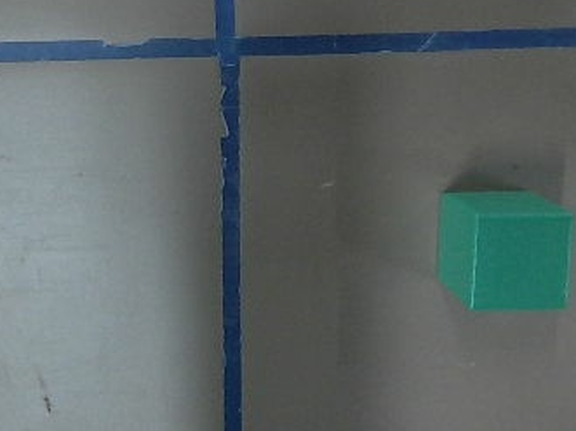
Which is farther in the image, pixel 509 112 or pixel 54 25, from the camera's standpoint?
pixel 509 112

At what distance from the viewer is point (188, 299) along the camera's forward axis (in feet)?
1.419

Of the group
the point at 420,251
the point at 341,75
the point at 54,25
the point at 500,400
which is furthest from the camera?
the point at 500,400

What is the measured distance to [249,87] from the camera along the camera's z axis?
410mm

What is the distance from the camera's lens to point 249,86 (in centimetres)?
40.9

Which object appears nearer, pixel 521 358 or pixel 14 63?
pixel 14 63

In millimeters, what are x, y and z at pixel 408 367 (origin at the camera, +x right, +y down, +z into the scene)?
(65, 83, 461)

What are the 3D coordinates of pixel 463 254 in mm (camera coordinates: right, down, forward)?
(85, 19, 409)

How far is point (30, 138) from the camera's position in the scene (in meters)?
0.399

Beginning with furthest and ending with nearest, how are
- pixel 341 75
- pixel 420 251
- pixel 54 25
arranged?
pixel 420 251
pixel 341 75
pixel 54 25

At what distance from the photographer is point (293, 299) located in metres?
0.441

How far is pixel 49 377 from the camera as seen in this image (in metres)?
0.432

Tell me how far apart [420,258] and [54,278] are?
0.641 ft

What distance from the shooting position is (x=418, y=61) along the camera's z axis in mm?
420

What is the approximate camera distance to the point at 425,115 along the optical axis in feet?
1.401

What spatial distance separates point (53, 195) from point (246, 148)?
0.103m

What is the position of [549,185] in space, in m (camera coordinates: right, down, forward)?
(0.136, -0.017, 0.446)

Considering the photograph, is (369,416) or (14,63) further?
(369,416)

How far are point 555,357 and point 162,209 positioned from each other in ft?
0.764

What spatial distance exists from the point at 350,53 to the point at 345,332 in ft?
0.495

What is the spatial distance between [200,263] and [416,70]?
150 mm

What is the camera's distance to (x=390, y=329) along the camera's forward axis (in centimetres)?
45.3
